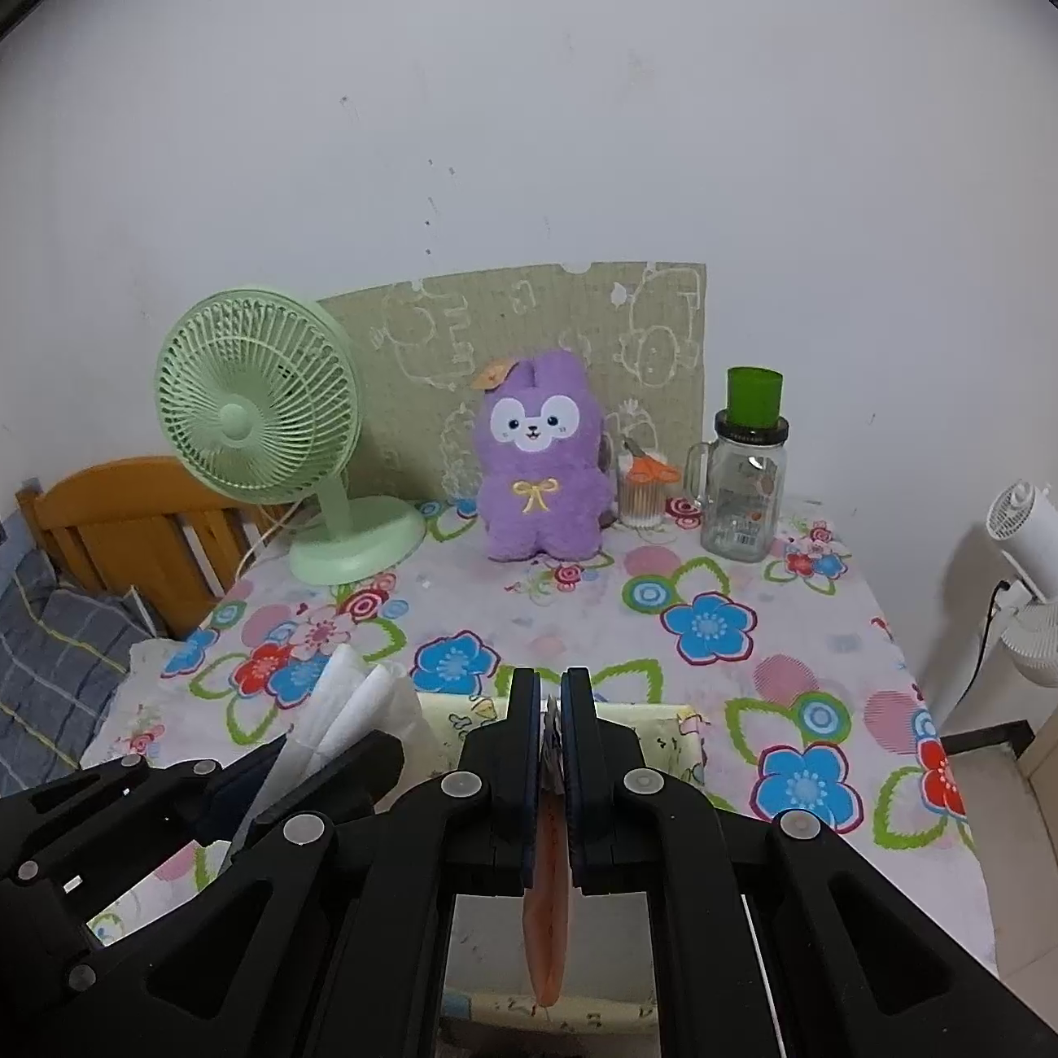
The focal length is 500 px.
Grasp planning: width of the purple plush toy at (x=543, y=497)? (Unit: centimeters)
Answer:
Roughly 12.1 cm.
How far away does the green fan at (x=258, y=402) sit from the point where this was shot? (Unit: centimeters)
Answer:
Roughly 35.3 cm.
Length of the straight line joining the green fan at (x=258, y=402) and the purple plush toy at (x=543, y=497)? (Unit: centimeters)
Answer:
Roughly 27.8 cm.
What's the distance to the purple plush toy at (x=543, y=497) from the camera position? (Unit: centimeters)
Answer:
Roughly 48.1 cm.
